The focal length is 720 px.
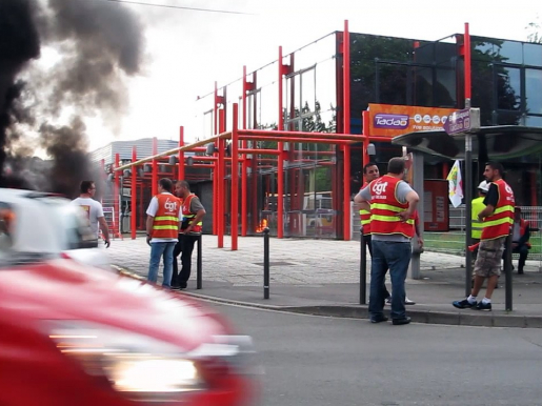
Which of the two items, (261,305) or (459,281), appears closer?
(261,305)

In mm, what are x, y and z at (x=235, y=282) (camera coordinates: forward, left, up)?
(12776, 636, -1413)

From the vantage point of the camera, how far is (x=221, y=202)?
2286 centimetres

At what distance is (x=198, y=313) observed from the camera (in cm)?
323

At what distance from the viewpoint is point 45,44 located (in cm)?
2007

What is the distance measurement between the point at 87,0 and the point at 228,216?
15624 mm

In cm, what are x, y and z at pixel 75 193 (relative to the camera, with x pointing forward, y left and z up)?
(2491, 680, 35)

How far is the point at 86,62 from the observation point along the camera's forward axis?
19453 mm

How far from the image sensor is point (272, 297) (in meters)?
10.7

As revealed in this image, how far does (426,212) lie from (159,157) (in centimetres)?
1468

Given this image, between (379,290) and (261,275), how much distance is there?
557cm

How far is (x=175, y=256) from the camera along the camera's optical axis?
1167 centimetres

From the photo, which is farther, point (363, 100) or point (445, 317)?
point (363, 100)

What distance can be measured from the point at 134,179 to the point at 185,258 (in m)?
18.1

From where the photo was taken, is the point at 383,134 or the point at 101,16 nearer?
the point at 101,16

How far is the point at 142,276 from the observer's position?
43.8ft

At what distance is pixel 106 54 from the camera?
61.8 ft

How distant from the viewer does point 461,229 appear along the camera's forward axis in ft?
52.3

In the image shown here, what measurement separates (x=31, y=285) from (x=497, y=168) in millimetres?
7449

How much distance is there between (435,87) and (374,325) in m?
19.5

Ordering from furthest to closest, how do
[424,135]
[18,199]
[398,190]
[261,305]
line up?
1. [424,135]
2. [261,305]
3. [398,190]
4. [18,199]

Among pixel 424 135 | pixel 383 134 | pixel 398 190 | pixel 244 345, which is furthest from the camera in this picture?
pixel 383 134

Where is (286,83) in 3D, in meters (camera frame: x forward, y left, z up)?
(28.12, -0.62, 4.67)
